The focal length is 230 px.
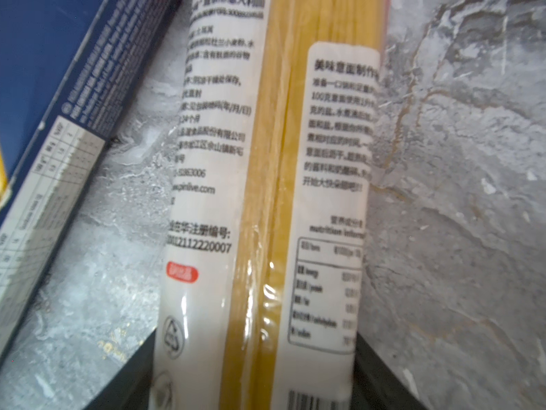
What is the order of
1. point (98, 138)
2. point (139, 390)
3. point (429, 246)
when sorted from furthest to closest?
point (429, 246) → point (98, 138) → point (139, 390)

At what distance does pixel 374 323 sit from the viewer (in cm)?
10.5

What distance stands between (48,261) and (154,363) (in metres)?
0.073

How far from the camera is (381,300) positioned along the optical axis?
0.346 feet

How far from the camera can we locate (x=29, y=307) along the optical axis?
9.2 cm

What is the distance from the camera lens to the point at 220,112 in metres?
0.064

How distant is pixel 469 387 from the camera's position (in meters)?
0.106

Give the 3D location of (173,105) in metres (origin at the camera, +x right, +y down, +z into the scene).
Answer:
(-0.048, -0.045, 0.104)

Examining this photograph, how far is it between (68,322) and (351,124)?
13.7cm

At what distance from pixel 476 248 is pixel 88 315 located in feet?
0.567

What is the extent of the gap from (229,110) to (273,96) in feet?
0.044

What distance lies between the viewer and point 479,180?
11.3cm

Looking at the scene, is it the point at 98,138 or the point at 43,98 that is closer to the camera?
the point at 43,98

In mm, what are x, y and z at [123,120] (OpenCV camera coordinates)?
(-71, -38, 101)

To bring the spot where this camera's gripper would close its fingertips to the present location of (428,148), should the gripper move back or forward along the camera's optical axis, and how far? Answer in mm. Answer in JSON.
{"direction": "forward", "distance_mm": 18}

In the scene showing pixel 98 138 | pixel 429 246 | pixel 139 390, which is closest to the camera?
pixel 139 390

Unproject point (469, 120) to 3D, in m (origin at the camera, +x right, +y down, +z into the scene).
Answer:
(0.088, -0.036, 0.115)

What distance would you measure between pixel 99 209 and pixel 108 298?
0.038 metres

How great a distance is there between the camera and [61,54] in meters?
0.068

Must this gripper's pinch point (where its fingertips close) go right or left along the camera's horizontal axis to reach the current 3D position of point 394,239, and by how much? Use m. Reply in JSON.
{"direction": "right", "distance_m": 0.065}

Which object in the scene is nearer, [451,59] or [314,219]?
[314,219]

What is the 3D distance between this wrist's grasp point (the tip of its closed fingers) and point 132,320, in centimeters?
5.0

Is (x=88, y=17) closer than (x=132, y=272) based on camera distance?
Yes

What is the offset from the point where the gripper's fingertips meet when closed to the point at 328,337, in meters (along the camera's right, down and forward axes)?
(0.026, -0.016, -0.032)

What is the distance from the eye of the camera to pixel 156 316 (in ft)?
0.318

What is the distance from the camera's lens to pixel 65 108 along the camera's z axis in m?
0.071

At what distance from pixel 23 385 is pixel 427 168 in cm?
20.2
